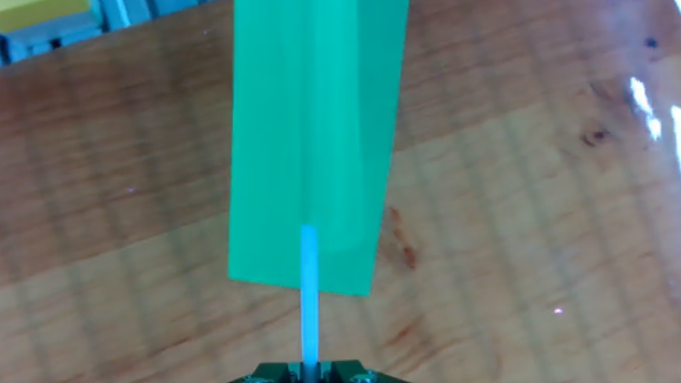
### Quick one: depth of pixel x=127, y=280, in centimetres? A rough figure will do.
47 cm.

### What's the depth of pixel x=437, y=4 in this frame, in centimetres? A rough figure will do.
52 cm.

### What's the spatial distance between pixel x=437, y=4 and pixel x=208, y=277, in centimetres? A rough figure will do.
29 cm.

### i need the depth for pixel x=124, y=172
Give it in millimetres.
481 mm.

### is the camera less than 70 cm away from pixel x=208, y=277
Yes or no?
Yes.

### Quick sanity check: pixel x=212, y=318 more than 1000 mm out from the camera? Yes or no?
No.

